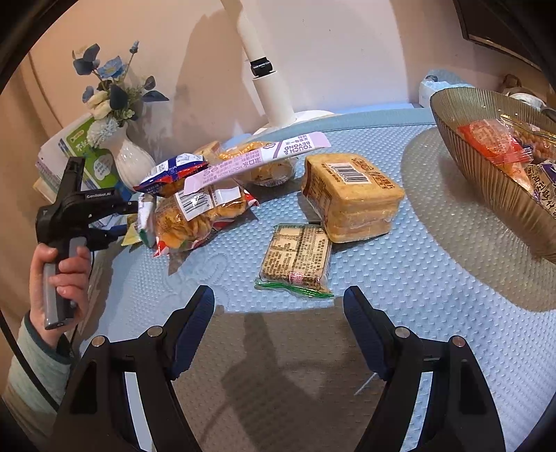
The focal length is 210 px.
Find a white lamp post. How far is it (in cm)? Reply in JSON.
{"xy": [268, 87], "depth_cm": 29.3}
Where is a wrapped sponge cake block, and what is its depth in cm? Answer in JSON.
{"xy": [351, 195], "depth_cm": 12.4}
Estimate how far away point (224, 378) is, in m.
0.120
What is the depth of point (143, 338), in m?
0.066
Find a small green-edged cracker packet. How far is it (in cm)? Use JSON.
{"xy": [295, 261], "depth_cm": 14.2}
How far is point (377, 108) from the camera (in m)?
0.329
